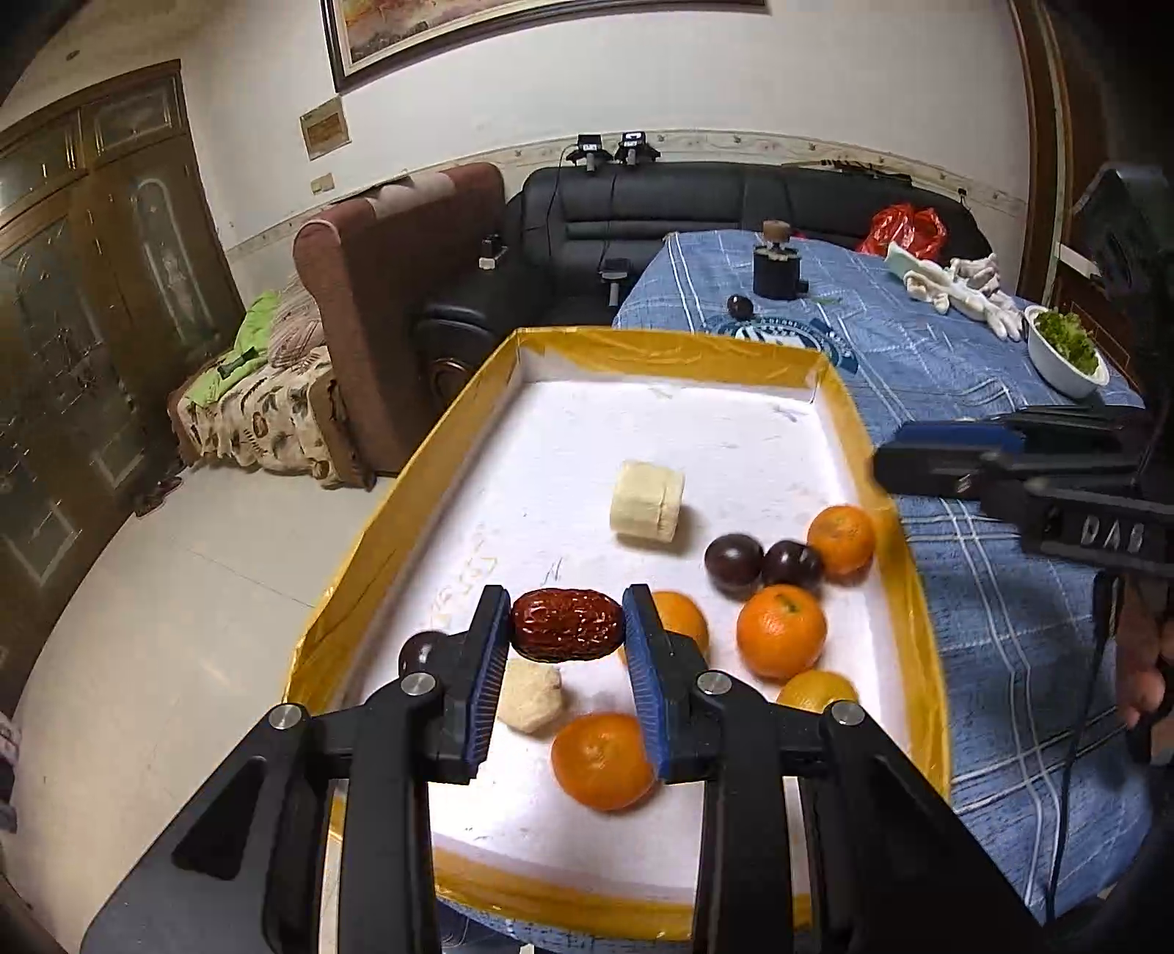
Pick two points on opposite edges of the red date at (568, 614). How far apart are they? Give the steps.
Physical size: about 1.9 cm
Opposite edges: (568, 588), (568, 662)
Size in pixels = 662 - 588 = 74 px
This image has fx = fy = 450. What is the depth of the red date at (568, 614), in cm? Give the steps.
Depth = focal length * physical size / size in pixels = 450 * 1.9 / 74 = 11.6 cm
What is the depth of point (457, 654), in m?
0.09
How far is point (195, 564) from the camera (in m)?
1.33
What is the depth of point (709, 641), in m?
0.17
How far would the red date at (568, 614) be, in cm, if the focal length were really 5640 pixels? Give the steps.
Depth = focal length * physical size / size in pixels = 5640 * 1.9 / 74 = 144.8 cm
